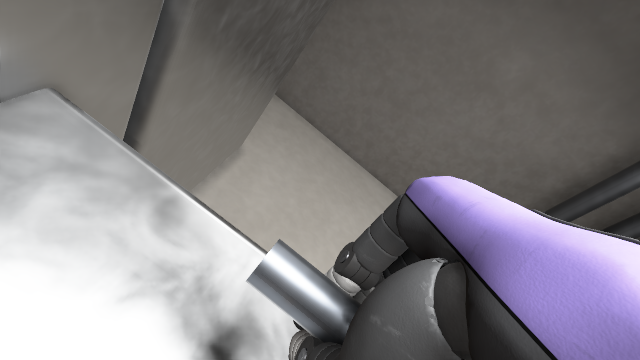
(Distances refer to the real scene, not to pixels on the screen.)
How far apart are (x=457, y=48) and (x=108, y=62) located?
1612 mm

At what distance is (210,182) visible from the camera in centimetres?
137.1

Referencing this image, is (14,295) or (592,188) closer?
(14,295)

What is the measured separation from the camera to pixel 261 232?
1.368 metres

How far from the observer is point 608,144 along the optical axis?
1.592 m

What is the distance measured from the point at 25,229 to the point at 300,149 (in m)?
1.658

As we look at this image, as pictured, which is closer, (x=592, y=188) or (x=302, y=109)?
(x=592, y=188)

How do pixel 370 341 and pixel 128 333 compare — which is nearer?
pixel 370 341

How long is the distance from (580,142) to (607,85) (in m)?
0.280

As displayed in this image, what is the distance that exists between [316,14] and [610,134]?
4.936 feet

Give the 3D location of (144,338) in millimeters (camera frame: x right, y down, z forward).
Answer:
(-107, 96, 204)

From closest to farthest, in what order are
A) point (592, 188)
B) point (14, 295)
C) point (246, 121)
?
point (14, 295)
point (246, 121)
point (592, 188)

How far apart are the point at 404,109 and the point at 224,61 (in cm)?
135.1

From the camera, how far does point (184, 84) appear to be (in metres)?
0.558

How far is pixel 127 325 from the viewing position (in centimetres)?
20.3

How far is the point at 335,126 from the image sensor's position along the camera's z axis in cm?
201.0

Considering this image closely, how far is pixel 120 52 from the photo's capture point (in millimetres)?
311

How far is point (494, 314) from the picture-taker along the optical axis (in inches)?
2.39

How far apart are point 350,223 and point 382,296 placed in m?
1.649

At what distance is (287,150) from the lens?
1777mm

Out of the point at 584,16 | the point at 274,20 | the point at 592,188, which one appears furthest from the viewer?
the point at 592,188

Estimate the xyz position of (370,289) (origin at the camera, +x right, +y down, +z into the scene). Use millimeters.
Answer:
(23, 51, 154)

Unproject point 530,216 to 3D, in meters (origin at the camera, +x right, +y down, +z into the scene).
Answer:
(0.050, 0.009, 0.080)
